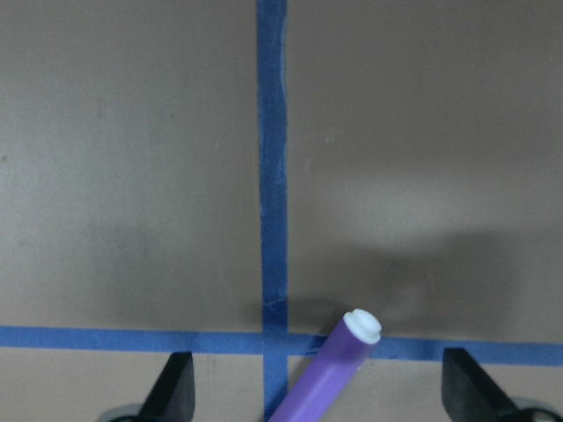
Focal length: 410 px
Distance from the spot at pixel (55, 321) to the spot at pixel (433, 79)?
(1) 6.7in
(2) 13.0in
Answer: (1)
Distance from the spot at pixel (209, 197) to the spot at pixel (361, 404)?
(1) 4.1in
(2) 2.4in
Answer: (1)
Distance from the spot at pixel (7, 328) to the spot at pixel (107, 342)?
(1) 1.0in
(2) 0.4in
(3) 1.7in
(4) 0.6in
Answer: (3)
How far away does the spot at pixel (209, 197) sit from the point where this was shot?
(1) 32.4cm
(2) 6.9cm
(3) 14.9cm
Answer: (3)
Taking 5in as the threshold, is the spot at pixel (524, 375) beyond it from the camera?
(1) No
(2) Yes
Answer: (2)
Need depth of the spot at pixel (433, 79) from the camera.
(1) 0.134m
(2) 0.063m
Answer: (1)
